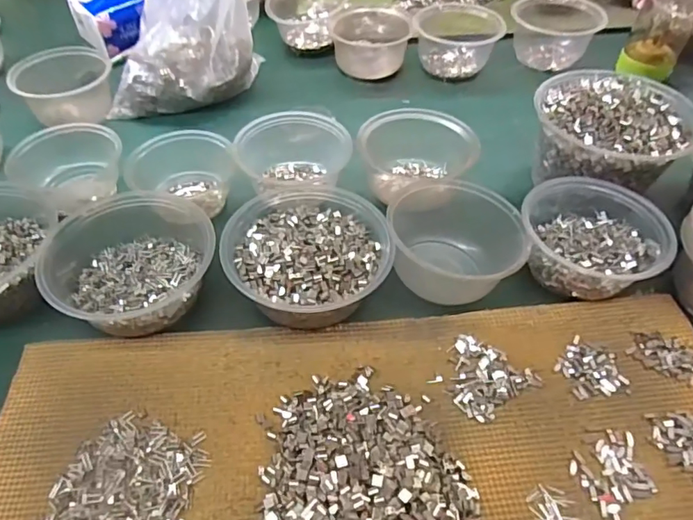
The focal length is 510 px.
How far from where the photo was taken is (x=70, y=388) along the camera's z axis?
0.370m

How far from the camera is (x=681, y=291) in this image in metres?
0.449

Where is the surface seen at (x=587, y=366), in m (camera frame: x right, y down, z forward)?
(0.178, 0.079, 0.398)

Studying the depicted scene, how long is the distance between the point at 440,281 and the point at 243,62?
38.3 cm

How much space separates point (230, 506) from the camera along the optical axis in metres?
0.322

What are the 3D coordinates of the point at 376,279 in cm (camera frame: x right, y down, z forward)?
(2.2, 1.5, 39.1)

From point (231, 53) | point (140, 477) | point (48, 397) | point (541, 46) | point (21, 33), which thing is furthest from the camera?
point (21, 33)

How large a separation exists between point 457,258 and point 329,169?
166mm

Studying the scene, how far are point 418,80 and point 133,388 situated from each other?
0.524 meters

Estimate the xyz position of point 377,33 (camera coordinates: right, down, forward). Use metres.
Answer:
(0.043, -0.326, 0.744)

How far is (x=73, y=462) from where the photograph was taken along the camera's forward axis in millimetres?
330

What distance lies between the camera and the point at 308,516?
0.998 ft

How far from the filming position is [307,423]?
0.351m

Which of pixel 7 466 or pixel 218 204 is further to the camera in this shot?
pixel 218 204

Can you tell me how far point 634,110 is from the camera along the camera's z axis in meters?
0.491

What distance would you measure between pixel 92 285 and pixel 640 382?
42.9 centimetres

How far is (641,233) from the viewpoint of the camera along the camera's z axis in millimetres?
456

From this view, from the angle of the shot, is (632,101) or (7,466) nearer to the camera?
(7,466)

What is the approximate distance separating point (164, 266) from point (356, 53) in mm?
430

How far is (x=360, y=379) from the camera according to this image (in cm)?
38.7

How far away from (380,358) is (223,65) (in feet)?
1.300

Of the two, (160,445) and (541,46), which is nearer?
(160,445)

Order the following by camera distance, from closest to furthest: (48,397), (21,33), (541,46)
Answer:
(48,397) → (541,46) → (21,33)
